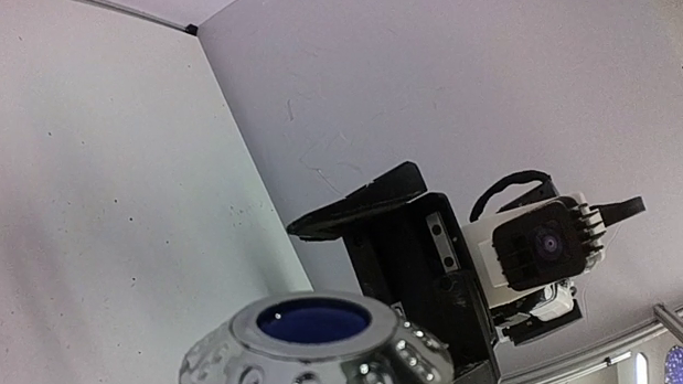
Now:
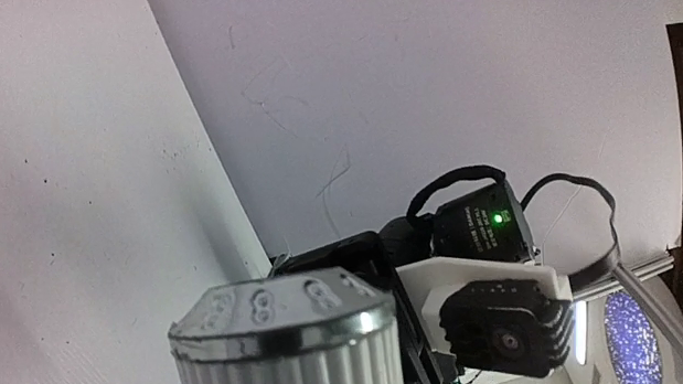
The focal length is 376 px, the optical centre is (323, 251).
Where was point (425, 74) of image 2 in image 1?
[462, 137]
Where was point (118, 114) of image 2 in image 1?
[192, 172]
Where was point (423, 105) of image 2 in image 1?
[462, 166]
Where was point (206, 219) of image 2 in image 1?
[268, 270]
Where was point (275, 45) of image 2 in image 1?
[328, 117]
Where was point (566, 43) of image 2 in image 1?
[588, 95]
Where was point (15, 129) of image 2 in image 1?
[107, 174]
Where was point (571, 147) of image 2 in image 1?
[603, 194]
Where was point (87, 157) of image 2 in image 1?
[166, 205]
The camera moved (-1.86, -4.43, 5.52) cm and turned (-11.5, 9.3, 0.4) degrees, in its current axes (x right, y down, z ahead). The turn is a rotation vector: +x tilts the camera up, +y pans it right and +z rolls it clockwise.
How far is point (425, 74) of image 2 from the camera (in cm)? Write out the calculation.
Match in image 1: (462, 137)
Lens distortion: too large to triangulate
Depth ~ 59.3 cm
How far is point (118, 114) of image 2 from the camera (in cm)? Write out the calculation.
Match in image 1: (192, 172)
Lens distortion: too large to triangulate
Depth ~ 43.0 cm
